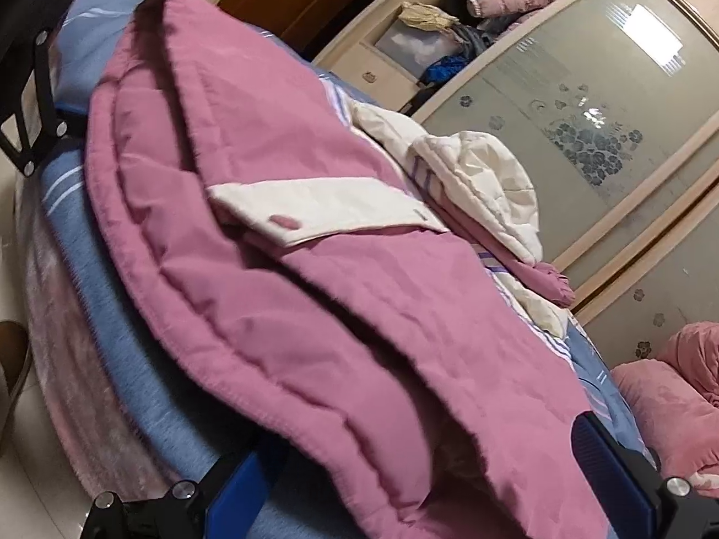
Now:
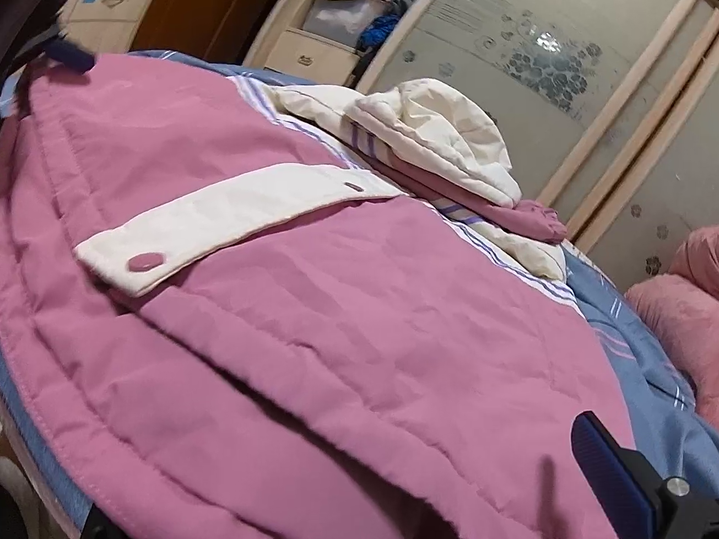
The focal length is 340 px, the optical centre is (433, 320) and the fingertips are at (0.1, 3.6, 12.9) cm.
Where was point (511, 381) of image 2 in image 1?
[518, 393]
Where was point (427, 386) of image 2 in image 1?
[472, 373]
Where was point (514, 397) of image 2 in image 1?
[521, 403]
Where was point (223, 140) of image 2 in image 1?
[331, 143]
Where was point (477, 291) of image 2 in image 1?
[501, 323]
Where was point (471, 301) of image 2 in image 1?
[497, 328]
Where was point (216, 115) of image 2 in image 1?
[322, 116]
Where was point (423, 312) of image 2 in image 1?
[470, 324]
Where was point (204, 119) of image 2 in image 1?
[317, 119]
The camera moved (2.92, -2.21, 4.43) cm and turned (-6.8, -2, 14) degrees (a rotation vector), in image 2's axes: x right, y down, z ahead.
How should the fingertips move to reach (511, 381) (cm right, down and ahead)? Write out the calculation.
Same point in image 1: (518, 393)
Lens distortion: small
Corrected for the turn = (518, 393) rotated by (6.8, 2, -14) degrees = (540, 329)
Shift in y = 329 - 381 = -52 px
Pixels from centre = 329 - 320 = 9 px
Depth = (focal length * move down - pixels from centre * move ahead) / shift = (340 * (-2.21) - 9 * 4.43) / (-52) = (-751.4 - 39.87) / (-52) = -791.27 / (-52) = 15.2 cm
Right of the camera = (x - centre x) * depth / focal length = (511 - 433) * 15.2 / 340 = 3.5 cm
Down from the camera = (y - centre y) * depth / focal length = (381 - 320) * 15.2 / 340 = 2.7 cm
From the fingertips = (right, down, depth) - fingertips = (3.5, 2.7, 15.2) - (0.1, 3.6, 12.9) = (3.4, -0.9, 2.3) cm
Would closing now pinch that exact spot? no
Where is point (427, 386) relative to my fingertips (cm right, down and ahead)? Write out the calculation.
Same point in image 1: (472, 373)
Lens distortion: small
Corrected for the turn = (472, 373) rotated by (6.8, 2, -14) degrees = (490, 320)
Shift in y = 320 - 386 = -66 px
Pixels from centre = 320 - 320 = 0 px
Depth = (focal length * move down - pixels from centre * move ahead) / shift = (340 * (-2.21) - 0 * 4.43) / (-66) = (-751.4 - 0) / (-66) = -751.4 / (-66) = 11.4 cm
Right of the camera = (x - centre x) * depth / focal length = (427 - 433) * 11.4 / 340 = -0.2 cm
Down from the camera = (y - centre y) * depth / focal length = (386 - 320) * 11.4 / 340 = 2.2 cm
From the fingertips = (right, down, depth) - fingertips = (-0.2, 2.2, 11.4) - (0.1, 3.6, 12.9) = (-0.3, -1.4, -1.5) cm
Would closing now pinch that exact spot? maybe
